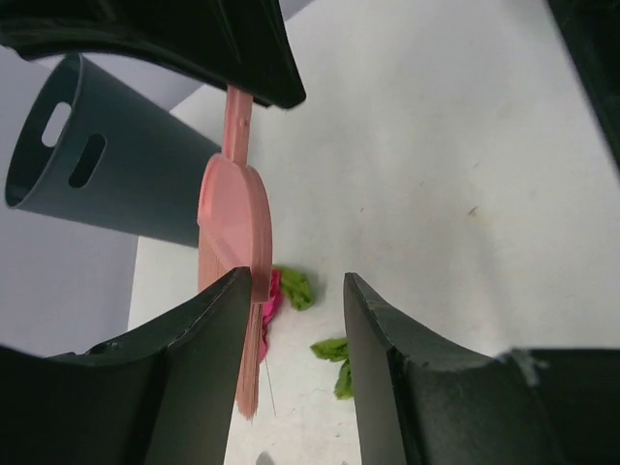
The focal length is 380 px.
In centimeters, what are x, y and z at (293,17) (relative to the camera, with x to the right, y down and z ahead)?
(-2.4, -34.9, 60.2)

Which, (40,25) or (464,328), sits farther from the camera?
(464,328)

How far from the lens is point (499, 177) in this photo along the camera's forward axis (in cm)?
33.6

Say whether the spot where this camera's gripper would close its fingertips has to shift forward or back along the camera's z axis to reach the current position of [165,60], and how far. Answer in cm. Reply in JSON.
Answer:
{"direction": "forward", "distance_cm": 2.5}

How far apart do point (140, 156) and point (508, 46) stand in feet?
1.298

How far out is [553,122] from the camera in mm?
321

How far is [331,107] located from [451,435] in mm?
487

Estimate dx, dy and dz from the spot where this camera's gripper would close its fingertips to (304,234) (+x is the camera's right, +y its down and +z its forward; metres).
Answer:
(0.001, -0.020, 0.313)

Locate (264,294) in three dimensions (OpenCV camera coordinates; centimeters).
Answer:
(-1.8, 2.4, 16.1)

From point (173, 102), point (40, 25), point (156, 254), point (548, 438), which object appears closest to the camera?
point (548, 438)

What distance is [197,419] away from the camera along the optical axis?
0.086 meters

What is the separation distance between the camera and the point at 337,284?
0.414m

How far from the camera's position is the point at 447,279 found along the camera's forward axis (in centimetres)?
34.2

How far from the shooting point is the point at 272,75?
6.79 inches

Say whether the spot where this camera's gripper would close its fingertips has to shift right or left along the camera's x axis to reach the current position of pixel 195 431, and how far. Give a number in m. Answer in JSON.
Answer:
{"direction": "left", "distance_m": 0.020}

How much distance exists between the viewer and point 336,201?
44.6 centimetres

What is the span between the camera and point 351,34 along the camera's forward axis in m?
0.508

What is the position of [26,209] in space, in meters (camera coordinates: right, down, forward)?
(-0.295, -0.028, 0.395)

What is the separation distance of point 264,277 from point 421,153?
288 millimetres

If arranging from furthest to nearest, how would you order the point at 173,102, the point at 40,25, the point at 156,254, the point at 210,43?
the point at 173,102 → the point at 156,254 → the point at 210,43 → the point at 40,25

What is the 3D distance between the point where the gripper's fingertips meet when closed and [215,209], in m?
0.062

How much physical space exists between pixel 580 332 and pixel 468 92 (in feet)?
0.791

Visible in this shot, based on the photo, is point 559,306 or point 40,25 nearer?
point 40,25

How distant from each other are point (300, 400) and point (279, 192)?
10.21 inches

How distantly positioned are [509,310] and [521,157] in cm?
13.3

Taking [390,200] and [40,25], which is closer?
[40,25]

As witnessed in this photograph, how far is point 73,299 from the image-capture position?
24.99 inches
